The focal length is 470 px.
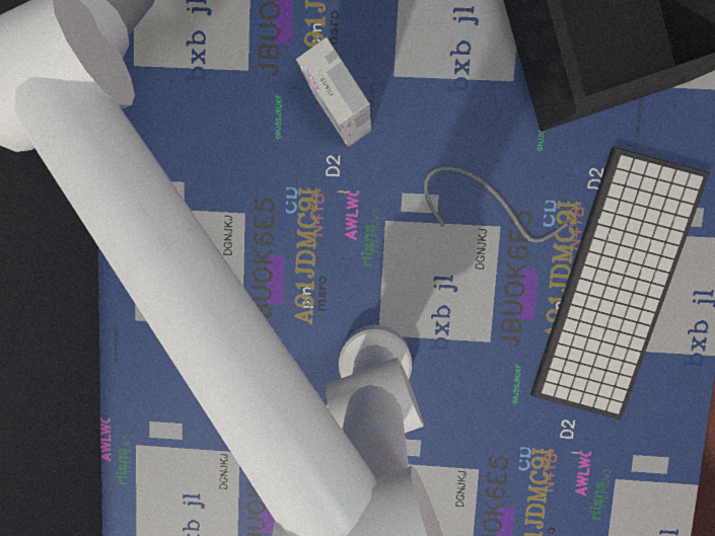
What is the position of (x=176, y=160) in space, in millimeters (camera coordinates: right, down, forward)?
(-255, -151, 672)

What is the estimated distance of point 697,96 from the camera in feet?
2.087

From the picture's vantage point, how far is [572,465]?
69.4cm

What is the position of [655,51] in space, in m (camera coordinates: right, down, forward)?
(0.390, -0.284, 0.630)

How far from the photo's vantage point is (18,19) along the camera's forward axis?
292 mm

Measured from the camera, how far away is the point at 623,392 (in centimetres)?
66.3

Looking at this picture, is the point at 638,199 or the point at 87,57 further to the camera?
the point at 638,199

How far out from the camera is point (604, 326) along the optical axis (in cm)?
65.5

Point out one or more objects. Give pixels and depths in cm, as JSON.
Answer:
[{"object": "box", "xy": [336, 91], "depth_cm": 50.2}, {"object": "keyboard", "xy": [619, 282], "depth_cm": 64.8}]

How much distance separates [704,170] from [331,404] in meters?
0.575

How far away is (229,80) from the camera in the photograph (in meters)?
0.659

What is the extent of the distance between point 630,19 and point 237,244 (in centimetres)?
60.4

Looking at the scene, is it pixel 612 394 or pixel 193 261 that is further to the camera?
pixel 612 394

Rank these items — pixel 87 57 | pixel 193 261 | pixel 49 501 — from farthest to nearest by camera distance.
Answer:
pixel 49 501 > pixel 87 57 > pixel 193 261

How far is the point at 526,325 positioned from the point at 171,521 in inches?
24.28

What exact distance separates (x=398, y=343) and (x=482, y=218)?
8.28 inches

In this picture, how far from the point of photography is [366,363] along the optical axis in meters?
0.574

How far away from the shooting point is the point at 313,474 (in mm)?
251
